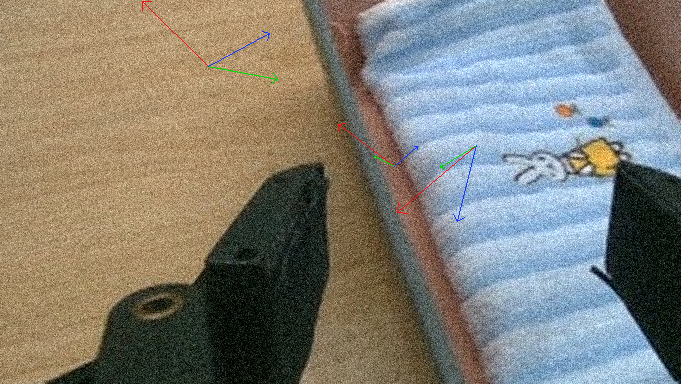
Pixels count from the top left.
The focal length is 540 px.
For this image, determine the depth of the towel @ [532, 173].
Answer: 23.1 centimetres
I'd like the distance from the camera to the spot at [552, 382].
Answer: 17.4 centimetres
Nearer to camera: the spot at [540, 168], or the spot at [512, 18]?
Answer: the spot at [540, 168]
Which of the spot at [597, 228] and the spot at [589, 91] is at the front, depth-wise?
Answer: the spot at [597, 228]
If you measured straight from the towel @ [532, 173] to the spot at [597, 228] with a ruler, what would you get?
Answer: 3.6 centimetres
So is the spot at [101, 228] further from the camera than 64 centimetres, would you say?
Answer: nope
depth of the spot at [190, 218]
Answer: 26.1 centimetres
